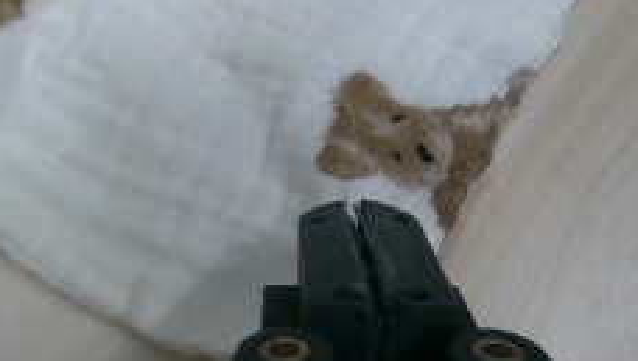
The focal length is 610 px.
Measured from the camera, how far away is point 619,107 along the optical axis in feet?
0.513

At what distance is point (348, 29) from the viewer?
0.133 m

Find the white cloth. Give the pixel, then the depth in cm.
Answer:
(127,118), 11.3 cm

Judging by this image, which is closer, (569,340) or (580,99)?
(569,340)

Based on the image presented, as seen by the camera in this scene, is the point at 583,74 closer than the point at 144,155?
No

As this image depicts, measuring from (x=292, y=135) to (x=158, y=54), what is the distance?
31 mm

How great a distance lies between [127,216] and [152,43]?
36 mm

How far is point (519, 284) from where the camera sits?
136 millimetres

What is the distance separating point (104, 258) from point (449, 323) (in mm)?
60

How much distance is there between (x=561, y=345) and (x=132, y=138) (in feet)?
0.328

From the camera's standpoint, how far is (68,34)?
116 millimetres

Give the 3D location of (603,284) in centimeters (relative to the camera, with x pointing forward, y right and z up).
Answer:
(13.9, 6.5, -2.4)

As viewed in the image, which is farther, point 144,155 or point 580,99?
point 580,99

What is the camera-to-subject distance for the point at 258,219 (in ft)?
0.373

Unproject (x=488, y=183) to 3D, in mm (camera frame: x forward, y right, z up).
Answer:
(144, 39, -1)

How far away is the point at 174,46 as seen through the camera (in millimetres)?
121

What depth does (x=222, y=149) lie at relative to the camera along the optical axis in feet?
0.381

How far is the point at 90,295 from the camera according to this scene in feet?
0.341
